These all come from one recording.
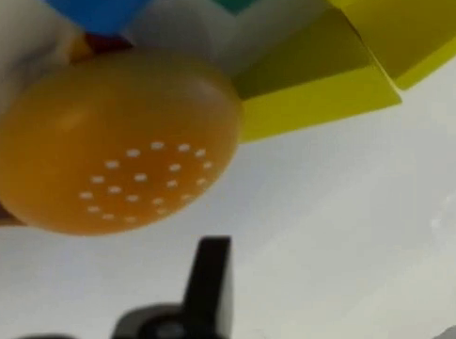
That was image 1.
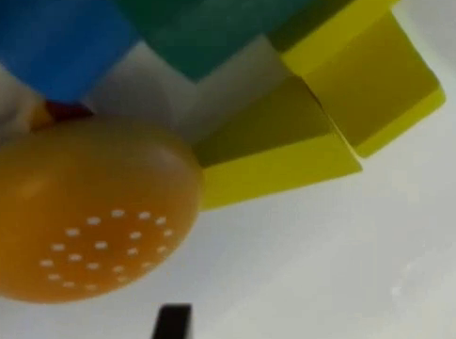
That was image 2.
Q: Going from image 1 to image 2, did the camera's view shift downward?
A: No.
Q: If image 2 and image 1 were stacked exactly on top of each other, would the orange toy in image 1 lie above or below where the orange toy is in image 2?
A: Above.
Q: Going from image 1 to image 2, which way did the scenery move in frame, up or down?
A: Down.
